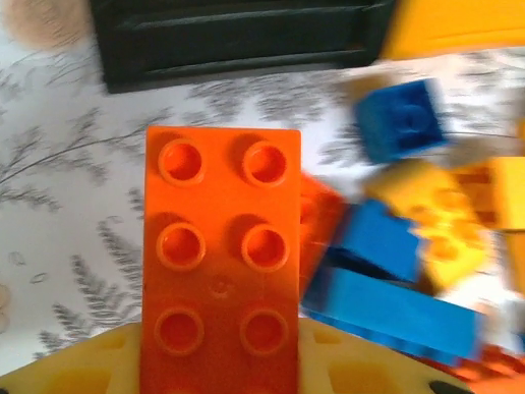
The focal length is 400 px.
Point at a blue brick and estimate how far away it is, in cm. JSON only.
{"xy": [396, 118], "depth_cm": 17.9}
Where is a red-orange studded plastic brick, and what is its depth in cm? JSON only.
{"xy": [222, 187], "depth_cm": 7.9}
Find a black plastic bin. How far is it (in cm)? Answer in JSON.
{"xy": [181, 16], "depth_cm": 14.2}
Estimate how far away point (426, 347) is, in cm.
15.9
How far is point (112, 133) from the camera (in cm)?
17.7
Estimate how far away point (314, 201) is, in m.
0.17
